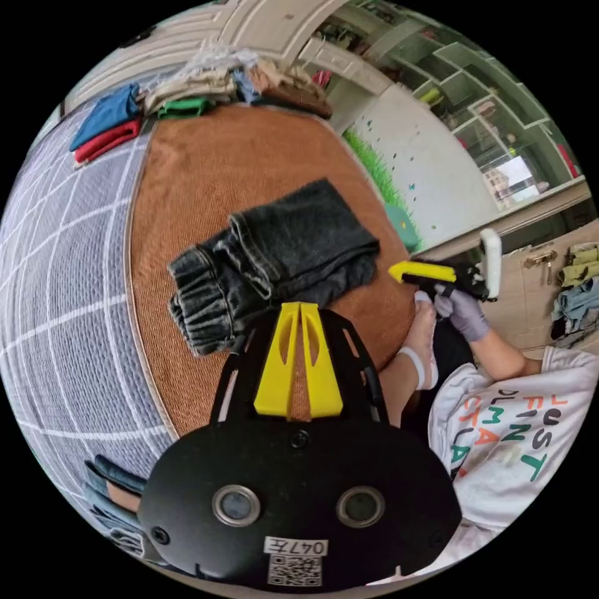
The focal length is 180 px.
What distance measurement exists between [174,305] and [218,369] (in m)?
0.153

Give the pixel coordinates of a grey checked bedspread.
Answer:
(56, 249)

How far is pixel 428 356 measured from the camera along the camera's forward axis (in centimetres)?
48.0

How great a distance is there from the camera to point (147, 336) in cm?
25.9

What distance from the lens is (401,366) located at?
47.5 cm

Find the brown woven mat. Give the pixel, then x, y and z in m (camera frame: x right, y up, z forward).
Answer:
(205,162), at (-0.292, 0.429, 0.381)

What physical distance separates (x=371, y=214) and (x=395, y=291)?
0.324 m

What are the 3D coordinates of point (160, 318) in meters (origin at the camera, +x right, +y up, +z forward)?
(-0.278, -0.030, 0.279)

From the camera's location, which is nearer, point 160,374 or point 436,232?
point 160,374

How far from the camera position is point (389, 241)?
629mm

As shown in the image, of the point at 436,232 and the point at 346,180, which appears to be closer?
the point at 346,180

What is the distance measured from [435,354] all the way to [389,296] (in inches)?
11.37

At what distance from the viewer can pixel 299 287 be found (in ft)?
1.271

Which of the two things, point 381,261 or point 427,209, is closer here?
point 381,261

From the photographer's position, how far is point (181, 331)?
0.287m

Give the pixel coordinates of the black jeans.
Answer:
(275, 256)

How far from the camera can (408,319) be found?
22.71 inches

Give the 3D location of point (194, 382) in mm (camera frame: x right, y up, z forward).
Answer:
(-208, -155, 284)

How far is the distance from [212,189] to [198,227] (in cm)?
13.2

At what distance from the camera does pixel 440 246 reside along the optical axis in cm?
149.9
